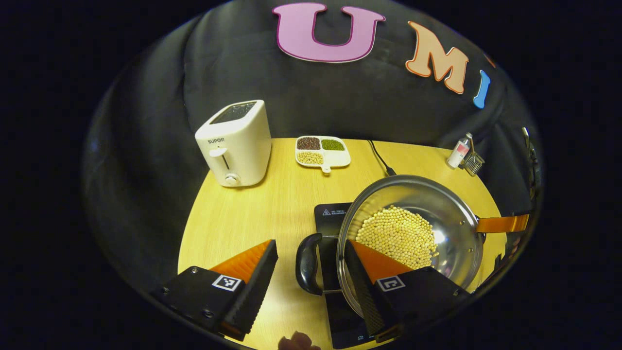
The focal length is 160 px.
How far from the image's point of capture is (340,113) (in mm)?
446

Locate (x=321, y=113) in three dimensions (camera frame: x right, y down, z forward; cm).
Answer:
(3.3, -23.1, 44.5)

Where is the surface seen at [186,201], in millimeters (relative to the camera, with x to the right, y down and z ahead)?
(-450, 95, 422)

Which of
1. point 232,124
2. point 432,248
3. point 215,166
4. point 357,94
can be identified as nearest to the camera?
point 432,248

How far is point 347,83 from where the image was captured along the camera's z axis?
36.1cm

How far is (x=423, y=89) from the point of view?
341 millimetres

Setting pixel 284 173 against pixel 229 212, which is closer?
pixel 229 212

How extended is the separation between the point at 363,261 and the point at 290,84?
1.521 feet

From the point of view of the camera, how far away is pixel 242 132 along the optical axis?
0.767 feet

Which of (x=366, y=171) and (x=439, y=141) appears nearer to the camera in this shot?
(x=366, y=171)

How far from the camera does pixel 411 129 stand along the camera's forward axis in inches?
19.51

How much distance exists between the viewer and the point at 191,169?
420 millimetres

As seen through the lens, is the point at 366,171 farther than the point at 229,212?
Yes

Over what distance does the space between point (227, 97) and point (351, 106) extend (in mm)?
381

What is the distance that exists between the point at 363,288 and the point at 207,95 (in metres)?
0.569

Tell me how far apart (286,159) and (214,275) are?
0.383 m

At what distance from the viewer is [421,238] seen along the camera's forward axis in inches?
7.39

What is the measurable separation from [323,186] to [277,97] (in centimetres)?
31.6

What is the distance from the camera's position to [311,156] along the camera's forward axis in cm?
41.6

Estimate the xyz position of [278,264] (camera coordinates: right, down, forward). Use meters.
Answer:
(-0.056, 0.164, 0.222)

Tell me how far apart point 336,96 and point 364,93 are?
9.0 cm

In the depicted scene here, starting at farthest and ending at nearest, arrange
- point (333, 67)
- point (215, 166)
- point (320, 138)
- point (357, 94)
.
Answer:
1. point (320, 138)
2. point (357, 94)
3. point (333, 67)
4. point (215, 166)

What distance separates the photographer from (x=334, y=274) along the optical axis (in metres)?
0.180
